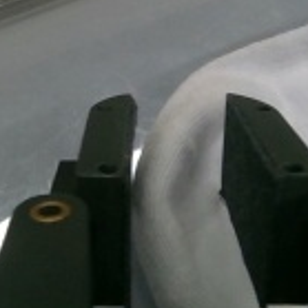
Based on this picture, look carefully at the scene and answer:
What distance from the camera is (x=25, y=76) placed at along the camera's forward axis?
134mm

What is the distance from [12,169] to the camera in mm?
122

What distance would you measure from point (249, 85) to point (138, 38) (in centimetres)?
3.6

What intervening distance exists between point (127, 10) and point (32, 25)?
3.0 centimetres

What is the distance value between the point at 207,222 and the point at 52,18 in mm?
78

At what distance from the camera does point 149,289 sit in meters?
0.107

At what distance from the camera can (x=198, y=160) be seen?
117 millimetres

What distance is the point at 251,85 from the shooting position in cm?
13.1

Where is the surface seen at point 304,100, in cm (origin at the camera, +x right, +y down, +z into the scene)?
(4.1, -1.5, 13.3)

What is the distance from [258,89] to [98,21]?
0.171 ft

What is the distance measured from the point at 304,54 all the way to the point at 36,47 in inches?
3.08

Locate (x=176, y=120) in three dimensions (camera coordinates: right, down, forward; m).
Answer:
(0.005, -0.008, 0.120)

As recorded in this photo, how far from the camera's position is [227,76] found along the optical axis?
13.1cm

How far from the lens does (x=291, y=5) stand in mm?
154

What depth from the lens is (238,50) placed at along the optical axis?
0.133 meters

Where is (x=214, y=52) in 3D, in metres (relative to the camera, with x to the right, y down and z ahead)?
(0.018, -0.031, 0.143)

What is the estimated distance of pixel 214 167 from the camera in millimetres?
117

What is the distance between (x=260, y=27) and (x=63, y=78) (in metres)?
0.063
